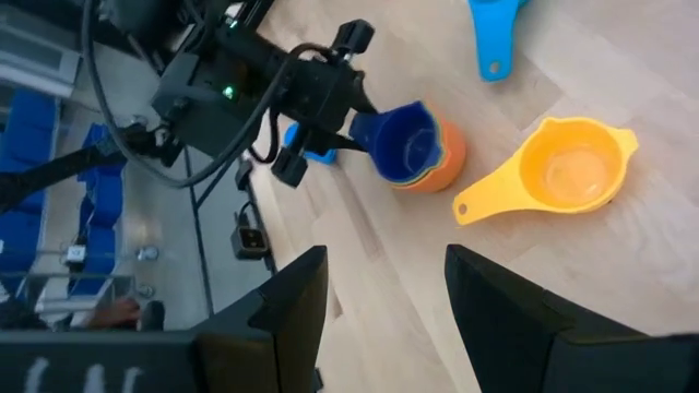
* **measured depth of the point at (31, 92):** 320.6 centimeters
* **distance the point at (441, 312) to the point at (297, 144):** 22.0 centimeters
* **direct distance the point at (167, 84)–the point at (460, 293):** 24.5 centimeters
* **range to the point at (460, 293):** 9.3 centimeters
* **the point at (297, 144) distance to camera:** 36.2 centimeters
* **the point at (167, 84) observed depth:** 24.7 centimeters
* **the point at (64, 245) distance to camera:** 282.9 centimeters
